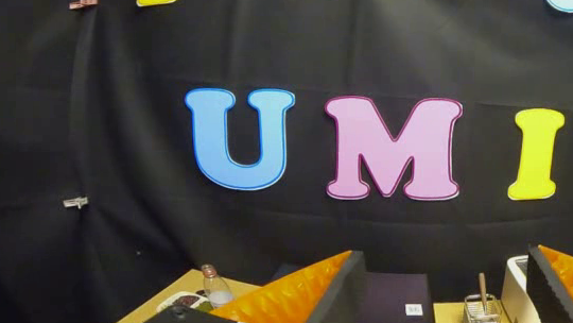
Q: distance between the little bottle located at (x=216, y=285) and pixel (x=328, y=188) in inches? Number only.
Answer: 17.1
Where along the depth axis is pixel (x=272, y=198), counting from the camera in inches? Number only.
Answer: 39.5
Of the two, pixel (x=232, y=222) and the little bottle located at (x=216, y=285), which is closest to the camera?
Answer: little bottle located at (x=216, y=285)
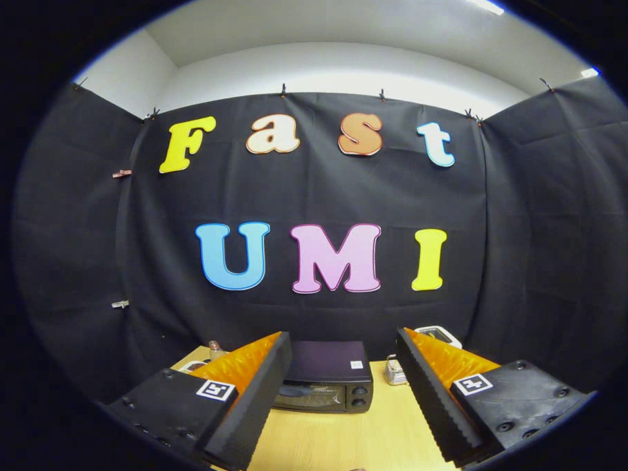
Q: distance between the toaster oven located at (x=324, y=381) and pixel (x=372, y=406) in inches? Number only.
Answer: 9.4
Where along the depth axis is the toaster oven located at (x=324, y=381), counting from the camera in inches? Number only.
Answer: 17.3
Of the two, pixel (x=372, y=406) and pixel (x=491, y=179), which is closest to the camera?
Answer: pixel (x=372, y=406)
